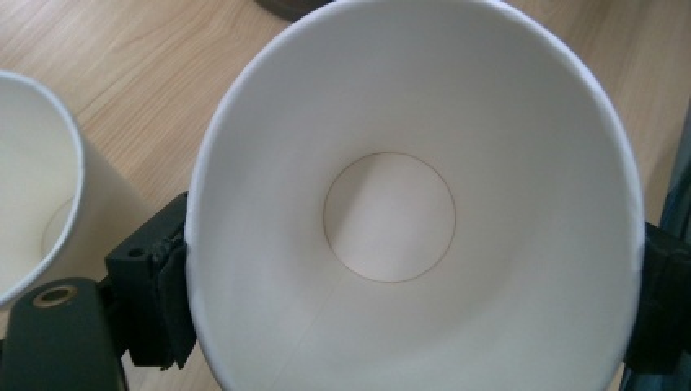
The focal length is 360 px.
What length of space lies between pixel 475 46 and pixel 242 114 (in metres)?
0.052

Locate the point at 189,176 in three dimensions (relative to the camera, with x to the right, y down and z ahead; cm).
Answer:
(-8.7, -1.0, 19.7)

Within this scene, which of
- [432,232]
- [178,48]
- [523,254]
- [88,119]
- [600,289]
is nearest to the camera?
[600,289]

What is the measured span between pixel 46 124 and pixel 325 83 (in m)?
0.113

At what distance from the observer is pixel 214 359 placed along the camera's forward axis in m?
0.067

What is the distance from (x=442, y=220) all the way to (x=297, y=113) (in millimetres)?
77

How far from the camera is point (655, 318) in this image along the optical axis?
0.206 feet

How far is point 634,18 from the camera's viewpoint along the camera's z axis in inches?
10.91

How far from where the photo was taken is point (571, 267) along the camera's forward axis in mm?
76

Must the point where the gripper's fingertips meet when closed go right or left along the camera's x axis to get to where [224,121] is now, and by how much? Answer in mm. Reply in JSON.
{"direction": "left", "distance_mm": 33}

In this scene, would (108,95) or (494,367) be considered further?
(108,95)

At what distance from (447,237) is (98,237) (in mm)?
122

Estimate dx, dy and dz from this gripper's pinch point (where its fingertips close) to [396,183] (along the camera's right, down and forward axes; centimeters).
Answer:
(1.1, -0.7, 3.2)

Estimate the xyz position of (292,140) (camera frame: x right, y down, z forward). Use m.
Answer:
(-0.014, -0.014, 0.094)

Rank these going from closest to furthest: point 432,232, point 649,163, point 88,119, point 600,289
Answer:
point 600,289 < point 432,232 < point 88,119 < point 649,163

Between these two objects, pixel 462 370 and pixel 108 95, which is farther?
pixel 108 95

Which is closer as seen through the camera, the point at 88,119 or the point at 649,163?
the point at 88,119

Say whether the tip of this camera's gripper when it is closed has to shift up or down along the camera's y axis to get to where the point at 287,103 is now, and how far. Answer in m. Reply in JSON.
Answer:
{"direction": "up", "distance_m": 0.024}

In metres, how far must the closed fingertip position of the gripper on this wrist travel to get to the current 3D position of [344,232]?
0.038

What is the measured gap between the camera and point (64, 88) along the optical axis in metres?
0.202

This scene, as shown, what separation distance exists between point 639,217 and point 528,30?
0.132 ft

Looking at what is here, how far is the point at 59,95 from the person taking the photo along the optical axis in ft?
0.657

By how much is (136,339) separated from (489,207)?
9.3 centimetres

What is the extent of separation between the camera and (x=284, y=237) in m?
0.104

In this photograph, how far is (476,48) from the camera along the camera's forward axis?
77mm

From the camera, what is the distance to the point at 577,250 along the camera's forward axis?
7.5 cm

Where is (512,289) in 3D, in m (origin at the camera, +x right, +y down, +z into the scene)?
(0.042, 0.024, 0.089)
